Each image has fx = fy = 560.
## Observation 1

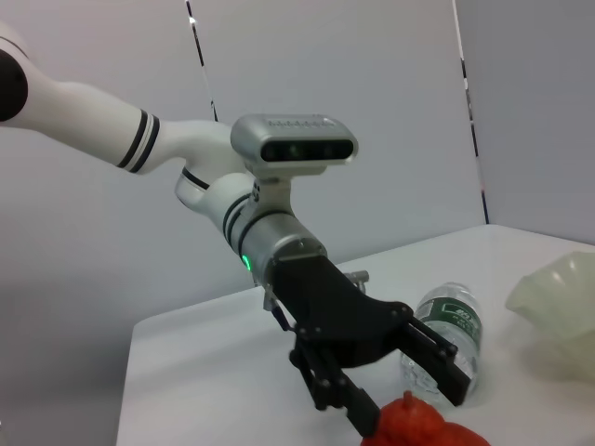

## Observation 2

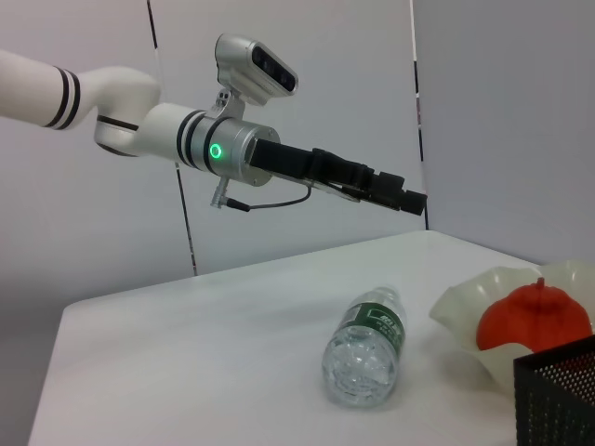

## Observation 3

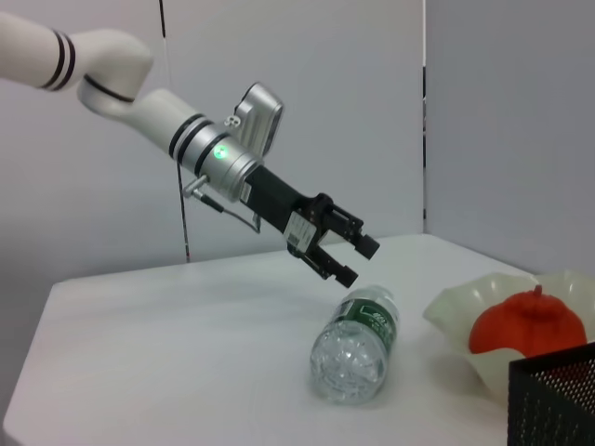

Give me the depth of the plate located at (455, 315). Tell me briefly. The depth is 48.7 cm.
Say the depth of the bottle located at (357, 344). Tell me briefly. 43.0 cm from the camera.
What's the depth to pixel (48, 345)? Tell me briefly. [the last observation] Around 58.1 cm.
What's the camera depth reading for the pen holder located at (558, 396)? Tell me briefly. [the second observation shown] 24.8 cm from the camera.
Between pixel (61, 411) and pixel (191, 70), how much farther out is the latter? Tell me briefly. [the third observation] Close to 37.8 cm.
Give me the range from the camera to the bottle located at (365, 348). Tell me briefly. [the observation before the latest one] Close to 43.9 cm.
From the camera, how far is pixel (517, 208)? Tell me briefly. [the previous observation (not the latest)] 75.7 cm.
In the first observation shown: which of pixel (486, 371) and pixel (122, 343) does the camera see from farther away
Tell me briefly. Farther: pixel (122, 343)
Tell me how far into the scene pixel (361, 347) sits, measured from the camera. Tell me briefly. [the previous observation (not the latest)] Roughly 44.0 cm from the viewpoint.
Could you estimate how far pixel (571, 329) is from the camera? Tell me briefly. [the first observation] Roughly 43.5 cm from the viewpoint.
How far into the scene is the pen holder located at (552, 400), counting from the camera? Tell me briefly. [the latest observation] It's about 24.0 cm away.
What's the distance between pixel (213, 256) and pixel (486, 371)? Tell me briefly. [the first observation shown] They're about 50.9 cm apart.
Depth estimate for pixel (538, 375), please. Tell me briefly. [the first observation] Around 45.0 cm.
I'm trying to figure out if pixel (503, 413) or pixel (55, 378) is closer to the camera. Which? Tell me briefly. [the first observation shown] Pixel (503, 413) sits closer.
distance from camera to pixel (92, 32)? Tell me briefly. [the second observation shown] About 79.1 cm from the camera.
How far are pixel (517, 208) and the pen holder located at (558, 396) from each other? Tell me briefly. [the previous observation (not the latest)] My estimate is 54.7 cm.
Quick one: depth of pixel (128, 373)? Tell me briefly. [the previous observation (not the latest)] Roughly 56.4 cm.
